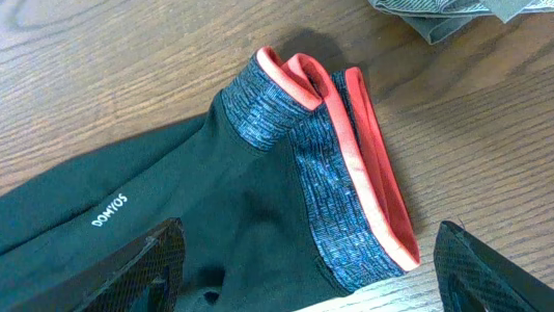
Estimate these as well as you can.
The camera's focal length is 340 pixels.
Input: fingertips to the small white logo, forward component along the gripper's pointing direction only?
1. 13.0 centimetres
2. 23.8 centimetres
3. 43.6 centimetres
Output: 1. 13.0 centimetres
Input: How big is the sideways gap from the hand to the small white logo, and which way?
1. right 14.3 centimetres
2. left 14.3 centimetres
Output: 2. left 14.3 centimetres
